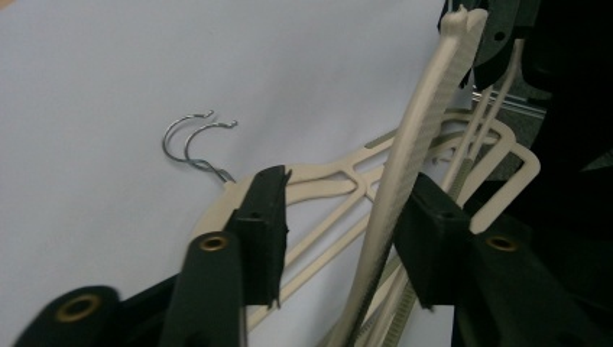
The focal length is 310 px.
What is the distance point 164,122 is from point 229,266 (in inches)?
9.15

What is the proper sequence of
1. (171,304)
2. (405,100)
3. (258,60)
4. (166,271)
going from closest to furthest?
(171,304), (166,271), (405,100), (258,60)

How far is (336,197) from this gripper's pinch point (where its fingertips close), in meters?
0.123

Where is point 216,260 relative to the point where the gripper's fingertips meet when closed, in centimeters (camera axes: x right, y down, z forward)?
(-3.0, 1.2, -4.4)

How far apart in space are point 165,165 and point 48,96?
13.8 cm

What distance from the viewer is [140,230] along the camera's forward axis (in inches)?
8.50

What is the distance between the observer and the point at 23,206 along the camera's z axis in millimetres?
222

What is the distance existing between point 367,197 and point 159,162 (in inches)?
6.44

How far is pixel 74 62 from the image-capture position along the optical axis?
0.298m

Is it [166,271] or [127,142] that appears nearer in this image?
[166,271]

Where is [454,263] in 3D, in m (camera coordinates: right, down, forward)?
(0.038, 0.023, 0.080)

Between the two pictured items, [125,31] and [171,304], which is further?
[125,31]

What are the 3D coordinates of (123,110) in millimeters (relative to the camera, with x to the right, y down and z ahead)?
(-159, -55, 271)

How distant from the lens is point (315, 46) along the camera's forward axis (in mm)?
324

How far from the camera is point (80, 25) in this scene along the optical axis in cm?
32.7

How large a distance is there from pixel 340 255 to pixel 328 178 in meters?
0.061

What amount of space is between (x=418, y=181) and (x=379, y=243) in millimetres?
26

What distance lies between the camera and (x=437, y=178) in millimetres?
248

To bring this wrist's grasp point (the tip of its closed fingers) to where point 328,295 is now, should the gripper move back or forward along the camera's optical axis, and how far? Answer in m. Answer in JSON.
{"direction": "forward", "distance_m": 0.085}

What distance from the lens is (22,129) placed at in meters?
0.256

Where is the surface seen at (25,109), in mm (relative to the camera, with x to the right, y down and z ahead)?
(-241, -55, 267)

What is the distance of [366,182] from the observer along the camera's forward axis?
24.1 cm

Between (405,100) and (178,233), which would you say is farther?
(405,100)

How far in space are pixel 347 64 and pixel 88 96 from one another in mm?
241

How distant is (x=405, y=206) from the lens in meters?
0.094

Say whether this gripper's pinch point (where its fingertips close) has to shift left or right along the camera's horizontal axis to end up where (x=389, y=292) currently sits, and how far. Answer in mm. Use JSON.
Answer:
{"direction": "right", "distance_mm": 43}

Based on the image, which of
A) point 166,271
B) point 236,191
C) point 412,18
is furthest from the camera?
point 412,18
